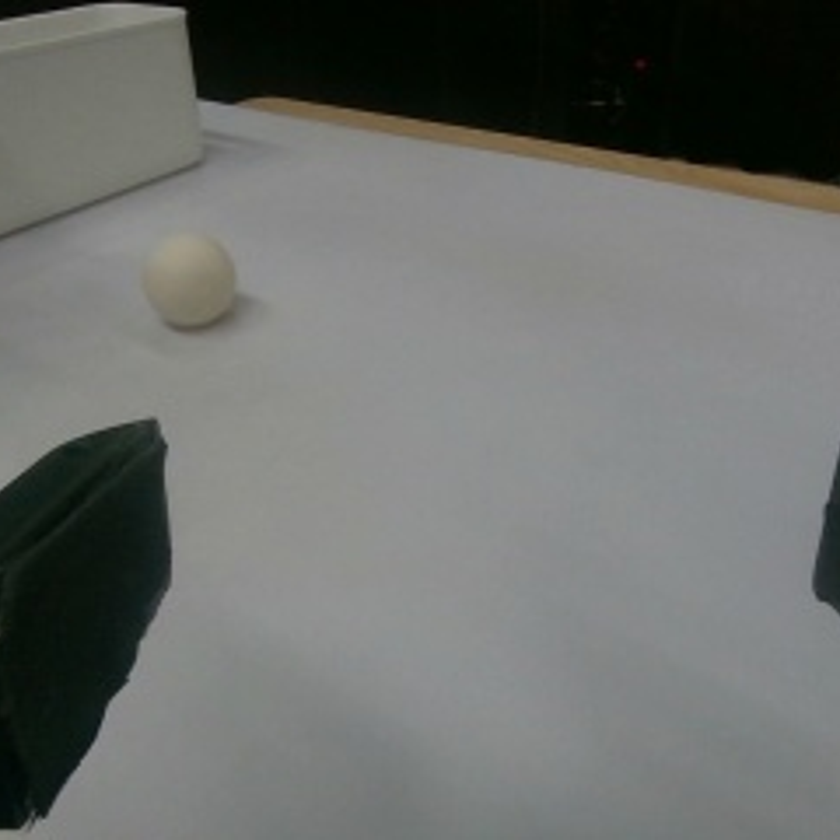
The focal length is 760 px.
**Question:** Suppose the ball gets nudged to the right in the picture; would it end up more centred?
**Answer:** yes

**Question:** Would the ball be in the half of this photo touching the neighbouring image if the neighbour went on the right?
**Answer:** no

